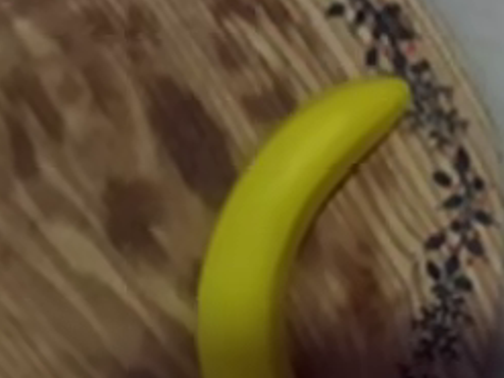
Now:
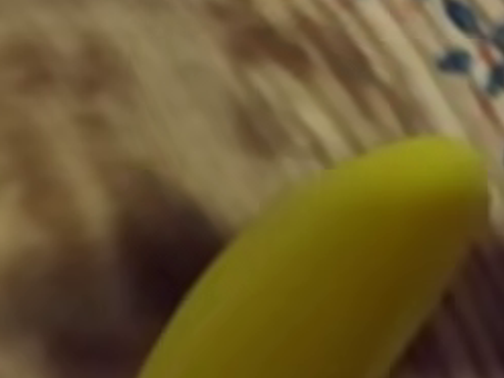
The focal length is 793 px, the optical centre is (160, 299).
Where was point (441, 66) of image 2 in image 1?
[329, 12]
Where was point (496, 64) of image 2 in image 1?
[359, 9]
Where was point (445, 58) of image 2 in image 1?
[331, 8]
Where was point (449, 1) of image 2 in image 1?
out of view
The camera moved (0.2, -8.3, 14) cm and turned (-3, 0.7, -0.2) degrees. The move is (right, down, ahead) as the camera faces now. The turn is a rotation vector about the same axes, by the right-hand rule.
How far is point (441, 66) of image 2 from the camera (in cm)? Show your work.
Match in image 1: (329, 12)
Lens distortion: too large to triangulate
Estimated depth ≈ 16.6 cm
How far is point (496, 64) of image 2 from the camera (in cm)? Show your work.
Match in image 1: (359, 9)
Lens distortion: too large to triangulate
Estimated depth ≈ 16.2 cm
